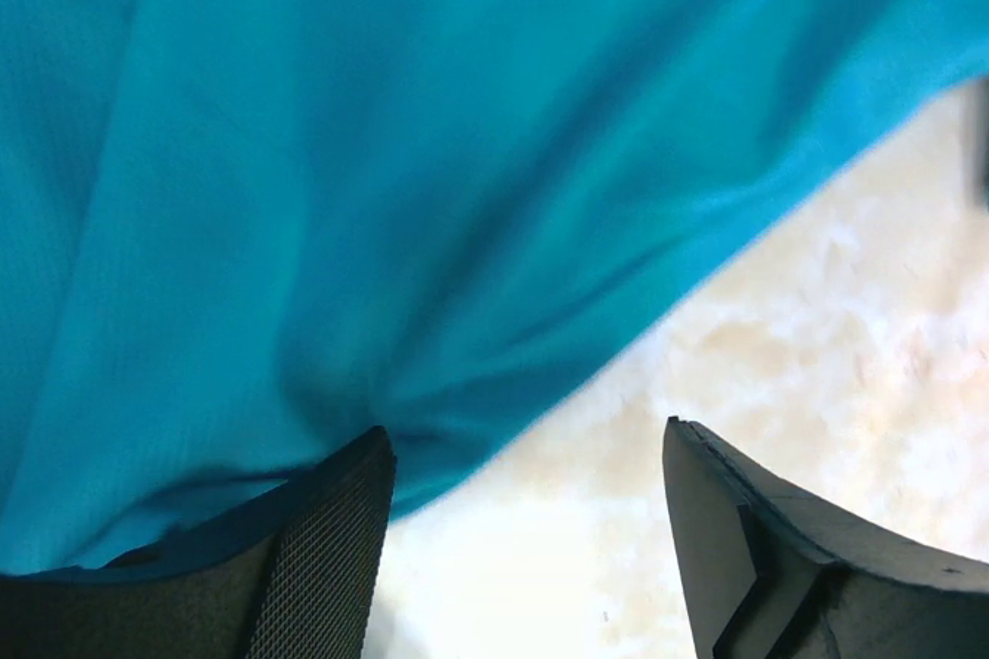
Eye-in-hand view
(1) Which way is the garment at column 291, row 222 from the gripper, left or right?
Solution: For the garment at column 291, row 222, it's left.
